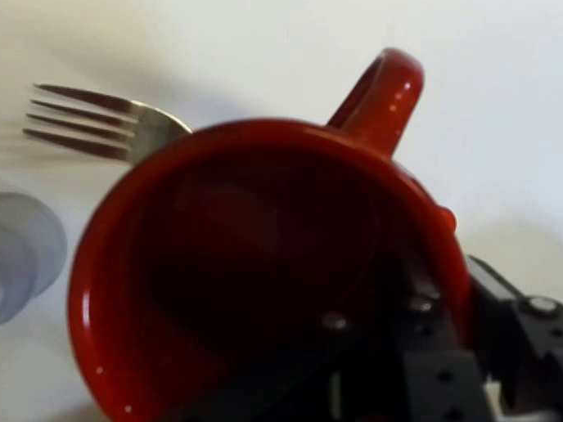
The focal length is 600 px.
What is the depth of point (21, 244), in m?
0.206
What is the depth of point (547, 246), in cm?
32.0
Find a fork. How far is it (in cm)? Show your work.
Position in the image: (124, 136)
Endpoints: (100, 156), (115, 96)
Size in pixels = √((115 − 100)² + (156 − 96)²) = 62 px
Real size ≈ 2.6 cm
Depth = focal length × real size ÷ size in pixels = 600 × 2.6 ÷ 62 = 25.2 cm
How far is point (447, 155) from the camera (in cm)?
29.8
